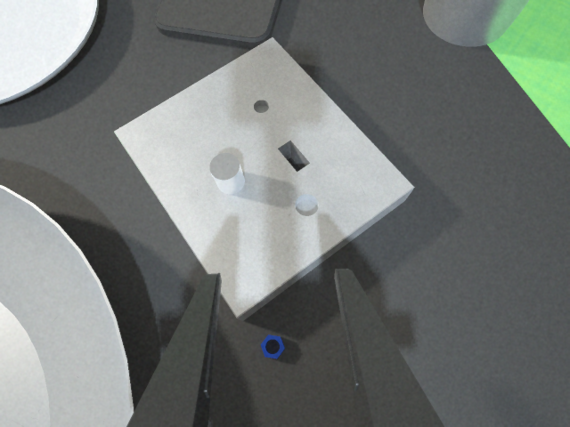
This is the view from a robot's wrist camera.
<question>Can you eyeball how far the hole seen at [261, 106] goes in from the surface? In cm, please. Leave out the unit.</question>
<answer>0.4</answer>
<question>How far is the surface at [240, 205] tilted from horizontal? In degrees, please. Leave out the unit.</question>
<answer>0</answer>
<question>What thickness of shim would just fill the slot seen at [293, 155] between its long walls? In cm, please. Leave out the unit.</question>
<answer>0.8</answer>
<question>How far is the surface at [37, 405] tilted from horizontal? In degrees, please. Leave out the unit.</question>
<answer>0</answer>
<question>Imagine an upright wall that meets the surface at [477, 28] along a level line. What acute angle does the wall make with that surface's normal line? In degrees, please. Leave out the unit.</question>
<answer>87</answer>
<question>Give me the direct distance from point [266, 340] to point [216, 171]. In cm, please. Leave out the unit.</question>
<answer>8.0</answer>
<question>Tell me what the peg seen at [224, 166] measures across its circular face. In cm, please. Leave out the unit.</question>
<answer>1.4</answer>
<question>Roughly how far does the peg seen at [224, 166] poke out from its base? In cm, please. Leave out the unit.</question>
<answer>1.6</answer>
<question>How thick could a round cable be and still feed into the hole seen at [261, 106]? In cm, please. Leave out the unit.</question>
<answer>0.8</answer>
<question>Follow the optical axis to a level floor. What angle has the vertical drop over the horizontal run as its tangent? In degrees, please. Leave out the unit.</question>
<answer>70</answer>
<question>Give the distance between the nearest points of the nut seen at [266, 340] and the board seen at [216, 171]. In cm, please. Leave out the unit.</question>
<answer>1.3</answer>
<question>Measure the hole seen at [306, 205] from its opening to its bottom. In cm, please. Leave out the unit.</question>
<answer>0.7</answer>
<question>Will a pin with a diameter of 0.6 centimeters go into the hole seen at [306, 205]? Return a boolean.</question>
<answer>true</answer>
